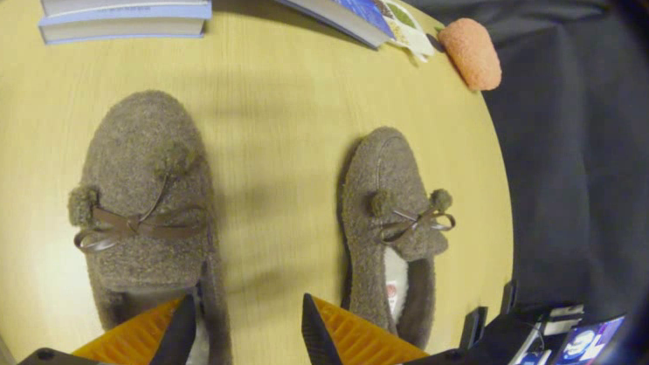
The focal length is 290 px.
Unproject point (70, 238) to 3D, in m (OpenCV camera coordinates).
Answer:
(-0.169, 0.044, 0.134)

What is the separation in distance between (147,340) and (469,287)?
1.434ft

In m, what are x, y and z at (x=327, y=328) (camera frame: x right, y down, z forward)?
(0.005, 0.071, 0.108)

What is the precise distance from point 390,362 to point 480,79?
59.5 cm

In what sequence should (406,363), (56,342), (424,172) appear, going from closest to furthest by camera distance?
(406,363) → (56,342) → (424,172)

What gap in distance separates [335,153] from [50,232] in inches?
10.21

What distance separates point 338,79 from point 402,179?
0.16 m

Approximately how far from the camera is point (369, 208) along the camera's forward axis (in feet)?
0.71

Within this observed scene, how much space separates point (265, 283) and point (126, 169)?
141mm

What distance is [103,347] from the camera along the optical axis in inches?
2.49

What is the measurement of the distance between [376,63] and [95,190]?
1.235 ft

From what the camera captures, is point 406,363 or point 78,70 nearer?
point 406,363

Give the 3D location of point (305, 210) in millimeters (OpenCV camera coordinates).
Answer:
(-16, 27, 243)

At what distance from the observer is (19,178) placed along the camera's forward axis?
0.12 meters

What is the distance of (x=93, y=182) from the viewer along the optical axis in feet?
0.39

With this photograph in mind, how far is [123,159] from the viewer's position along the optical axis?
0.13 meters

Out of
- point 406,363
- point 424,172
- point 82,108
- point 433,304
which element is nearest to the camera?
point 406,363

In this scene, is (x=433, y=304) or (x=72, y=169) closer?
(x=72, y=169)

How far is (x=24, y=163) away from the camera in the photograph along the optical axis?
0.401 ft

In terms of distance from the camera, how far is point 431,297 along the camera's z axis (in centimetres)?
22.3

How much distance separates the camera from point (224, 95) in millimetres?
230

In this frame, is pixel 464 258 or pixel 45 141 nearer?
pixel 45 141

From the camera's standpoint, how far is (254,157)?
0.23 meters
